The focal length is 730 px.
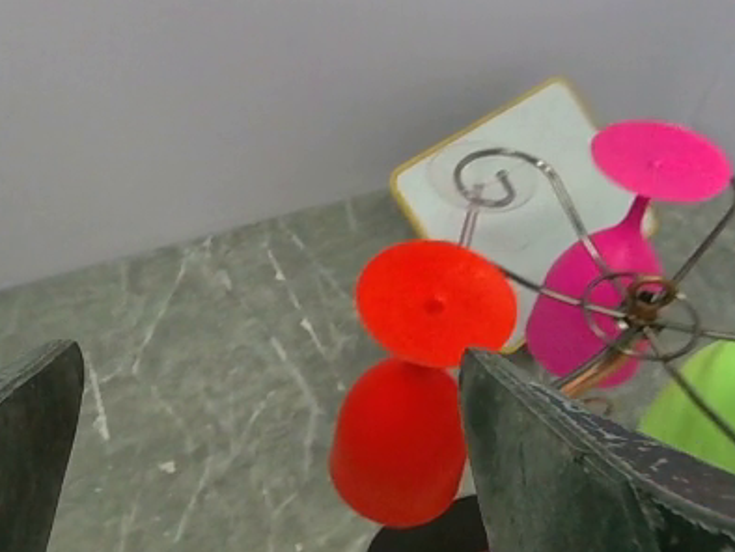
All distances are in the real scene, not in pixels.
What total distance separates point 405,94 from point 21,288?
0.474 meters

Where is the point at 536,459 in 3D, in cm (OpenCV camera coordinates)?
(2.4, 2.7, 11.1)

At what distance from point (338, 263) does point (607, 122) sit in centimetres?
44.9

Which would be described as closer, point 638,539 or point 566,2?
point 638,539

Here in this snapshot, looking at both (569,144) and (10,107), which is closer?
(10,107)

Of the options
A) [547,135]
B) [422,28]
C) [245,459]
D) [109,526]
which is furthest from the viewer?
[547,135]

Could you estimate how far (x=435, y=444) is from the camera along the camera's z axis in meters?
0.401

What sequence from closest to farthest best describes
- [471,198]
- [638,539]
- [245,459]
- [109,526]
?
[638,539] < [471,198] < [109,526] < [245,459]

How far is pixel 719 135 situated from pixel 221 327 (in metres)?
0.735

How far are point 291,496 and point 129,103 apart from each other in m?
0.392

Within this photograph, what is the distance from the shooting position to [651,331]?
0.376 m

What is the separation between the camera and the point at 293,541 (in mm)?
603

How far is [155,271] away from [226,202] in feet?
0.366

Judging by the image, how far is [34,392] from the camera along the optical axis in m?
0.117

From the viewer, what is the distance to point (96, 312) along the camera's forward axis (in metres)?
0.742

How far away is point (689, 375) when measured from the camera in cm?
47.1

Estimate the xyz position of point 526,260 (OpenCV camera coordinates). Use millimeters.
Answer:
(160, -16, 772)

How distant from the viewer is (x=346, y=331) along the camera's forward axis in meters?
0.760

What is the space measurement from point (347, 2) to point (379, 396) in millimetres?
453

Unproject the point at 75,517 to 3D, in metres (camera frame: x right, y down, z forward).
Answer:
(-0.247, 0.205, 0.593)

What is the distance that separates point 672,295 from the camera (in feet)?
1.196

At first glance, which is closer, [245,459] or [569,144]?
[245,459]

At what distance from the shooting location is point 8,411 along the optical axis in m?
0.105
